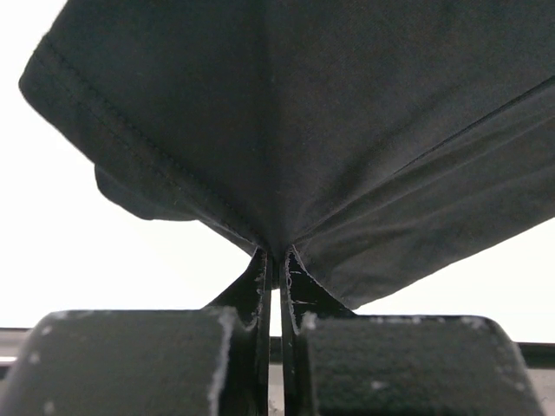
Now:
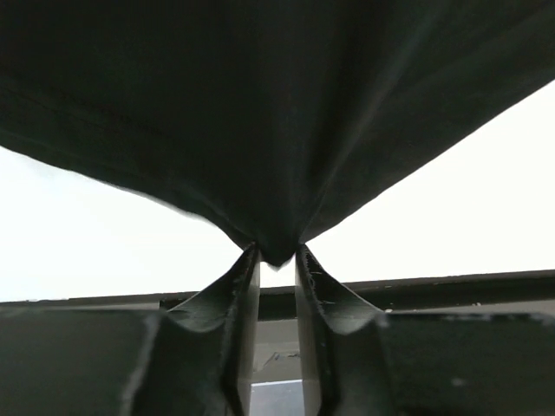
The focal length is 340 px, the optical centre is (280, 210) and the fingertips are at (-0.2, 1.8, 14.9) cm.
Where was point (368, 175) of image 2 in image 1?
[429, 256]
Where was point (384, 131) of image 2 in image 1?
[451, 225]
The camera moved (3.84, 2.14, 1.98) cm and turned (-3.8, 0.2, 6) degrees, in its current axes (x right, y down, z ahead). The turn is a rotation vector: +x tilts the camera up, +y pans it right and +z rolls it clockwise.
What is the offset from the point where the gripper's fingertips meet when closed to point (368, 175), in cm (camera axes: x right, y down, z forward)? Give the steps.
Match in image 1: (429, 256)
Lens distortion: small
With the camera's turn undone = (429, 256) rotated by (3.8, -0.2, -6) degrees = (430, 218)
Shift in x = 430 - 368 = 62 px
Pixels from centre = 430 - 280 = 150 px
Depth = (focal length * move right - pixels from centre * move ahead) / shift = (340 * 3.84 - 150 * 1.98) / 62 = (1305.6 - 297) / 62 = 1008.6 / 62 = 16.3 cm
Right of the camera = (x - centre x) * depth / focal length = (368 - 280) * 16.3 / 340 = 4.2 cm
Down from the camera = (y - centre y) * depth / focal length = (175 - 210) * 16.3 / 340 = -1.7 cm
From the fingertips = (right, down, depth) - fingertips = (4.2, -1.7, 16.3) - (-0.2, 1.8, 14.9) = (4.4, -3.5, 1.4) cm
Between the fingers? no
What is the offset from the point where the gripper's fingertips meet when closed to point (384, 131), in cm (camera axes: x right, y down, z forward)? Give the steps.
Match in image 1: (451, 225)
Lens distortion: small
With the camera's turn undone = (451, 225) rotated by (3.8, -0.2, -6) degrees = (449, 185)
Shift in x = 449 - 384 = 65 px
Pixels from centre = 449 - 280 = 169 px
Depth = (focal length * move right - pixels from centre * move ahead) / shift = (340 * 3.84 - 169 * 1.98) / 65 = (1305.6 - 334.62) / 65 = 970.98 / 65 = 14.9 cm
Right of the camera = (x - centre x) * depth / focal length = (384 - 280) * 14.9 / 340 = 4.6 cm
Down from the camera = (y - centre y) * depth / focal length = (131 - 210) * 14.9 / 340 = -3.5 cm
From the fingertips = (right, down, depth) - fingertips = (4.6, -3.5, 14.9) - (-0.2, 1.8, 14.9) = (4.8, -5.3, 0.0) cm
Between the fingers? no
